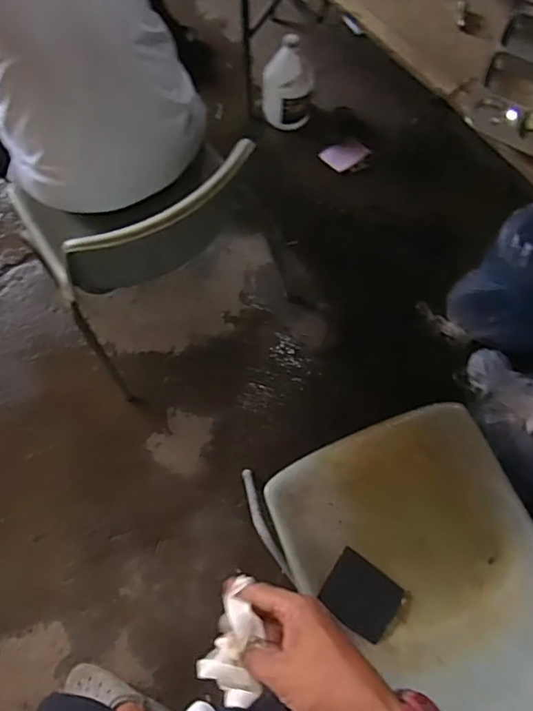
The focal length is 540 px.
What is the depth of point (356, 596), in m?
1.036
